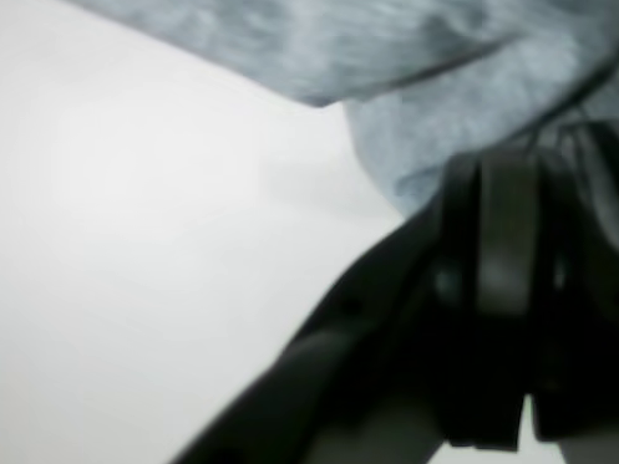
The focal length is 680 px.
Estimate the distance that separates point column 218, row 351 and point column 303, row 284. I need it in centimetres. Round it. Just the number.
4
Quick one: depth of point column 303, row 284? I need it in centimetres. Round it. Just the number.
19
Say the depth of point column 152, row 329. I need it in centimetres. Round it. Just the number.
24
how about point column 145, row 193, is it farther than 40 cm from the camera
No
